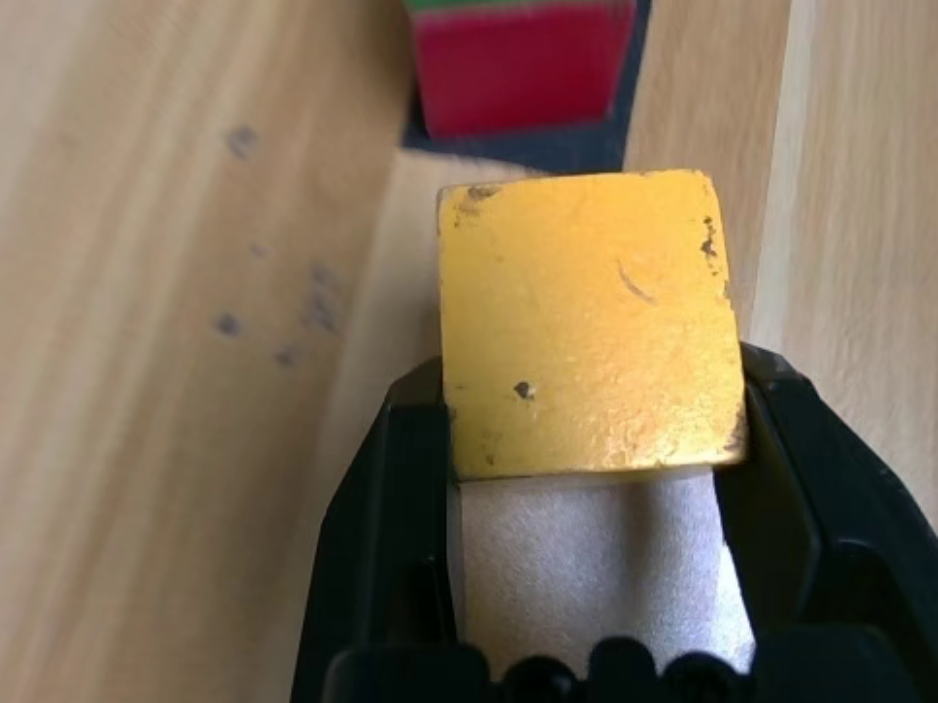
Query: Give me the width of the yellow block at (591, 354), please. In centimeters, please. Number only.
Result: 4.0
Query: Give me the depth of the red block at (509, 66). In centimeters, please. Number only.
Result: 15.1
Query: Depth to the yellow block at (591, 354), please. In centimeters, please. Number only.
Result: 10.6
